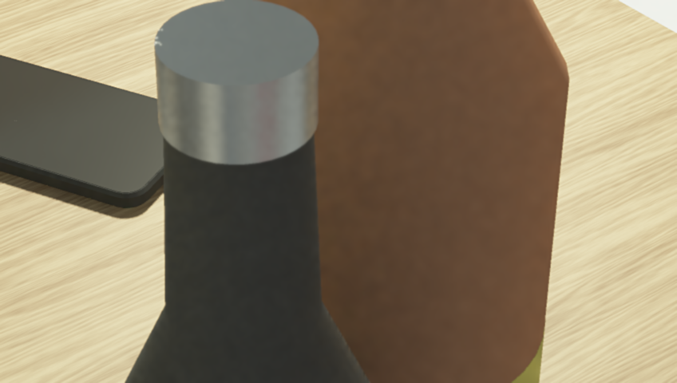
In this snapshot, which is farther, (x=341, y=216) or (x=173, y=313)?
(x=341, y=216)

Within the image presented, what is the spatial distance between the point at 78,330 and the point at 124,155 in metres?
0.11

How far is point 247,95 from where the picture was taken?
321 millimetres

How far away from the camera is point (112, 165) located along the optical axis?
0.80 metres

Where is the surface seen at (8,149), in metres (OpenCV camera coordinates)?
(-0.148, -0.019, 0.813)

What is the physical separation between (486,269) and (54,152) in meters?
0.41

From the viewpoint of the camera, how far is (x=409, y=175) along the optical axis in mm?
417

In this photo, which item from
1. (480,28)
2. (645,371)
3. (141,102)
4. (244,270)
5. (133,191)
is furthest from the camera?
(141,102)

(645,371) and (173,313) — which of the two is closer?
(173,313)

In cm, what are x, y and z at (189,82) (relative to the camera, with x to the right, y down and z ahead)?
(-2.6, -1.9, 32.2)

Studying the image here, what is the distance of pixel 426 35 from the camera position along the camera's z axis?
413mm

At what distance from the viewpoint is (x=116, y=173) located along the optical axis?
79.9cm

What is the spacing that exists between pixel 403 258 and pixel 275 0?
0.223ft

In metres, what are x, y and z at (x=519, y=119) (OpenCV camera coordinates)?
(0.042, -0.017, 0.426)

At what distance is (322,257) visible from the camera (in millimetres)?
436

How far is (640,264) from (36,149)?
0.890 feet

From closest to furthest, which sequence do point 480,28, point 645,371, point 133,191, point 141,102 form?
point 480,28, point 645,371, point 133,191, point 141,102

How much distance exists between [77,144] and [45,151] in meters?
0.01

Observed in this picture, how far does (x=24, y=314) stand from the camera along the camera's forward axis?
2.408 ft

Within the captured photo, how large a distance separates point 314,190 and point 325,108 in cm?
7.2

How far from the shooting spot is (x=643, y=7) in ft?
9.08

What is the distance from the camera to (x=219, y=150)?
32.8 centimetres

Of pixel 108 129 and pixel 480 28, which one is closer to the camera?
pixel 480 28
